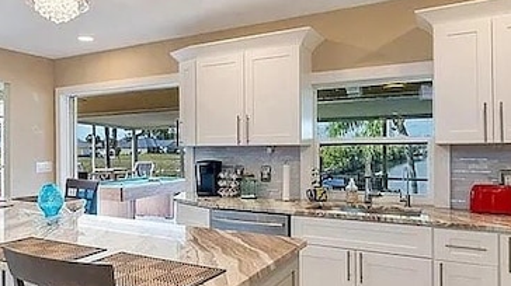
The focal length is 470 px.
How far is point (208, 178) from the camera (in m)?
4.309
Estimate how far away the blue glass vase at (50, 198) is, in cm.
304.1
